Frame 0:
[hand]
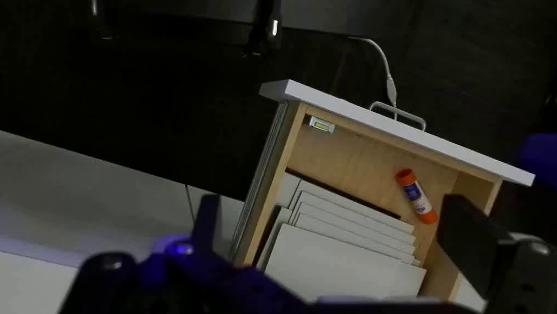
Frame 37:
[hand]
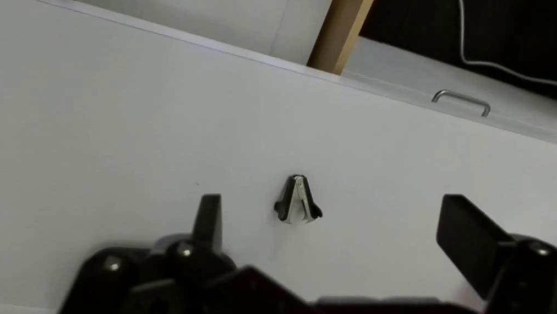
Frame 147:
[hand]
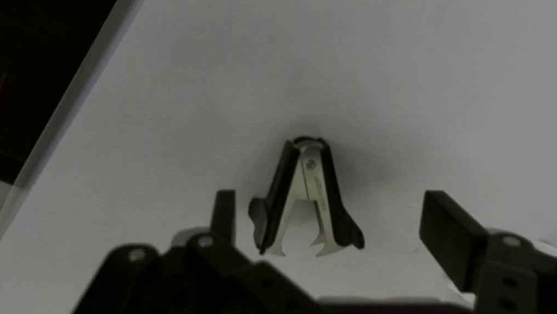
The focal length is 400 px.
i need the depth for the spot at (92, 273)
8.1 inches
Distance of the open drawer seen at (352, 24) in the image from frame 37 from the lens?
17.1 inches
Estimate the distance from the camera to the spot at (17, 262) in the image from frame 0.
16.4 inches
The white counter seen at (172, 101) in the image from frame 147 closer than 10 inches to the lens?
yes
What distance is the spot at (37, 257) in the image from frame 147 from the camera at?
7.6 inches
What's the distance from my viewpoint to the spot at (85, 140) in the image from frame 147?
6.1 inches
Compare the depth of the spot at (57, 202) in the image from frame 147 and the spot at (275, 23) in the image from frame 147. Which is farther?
the spot at (57, 202) in the image from frame 147
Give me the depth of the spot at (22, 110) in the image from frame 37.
13.4 inches
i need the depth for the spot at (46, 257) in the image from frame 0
17.0 inches
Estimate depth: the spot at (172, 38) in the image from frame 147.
5.4 inches
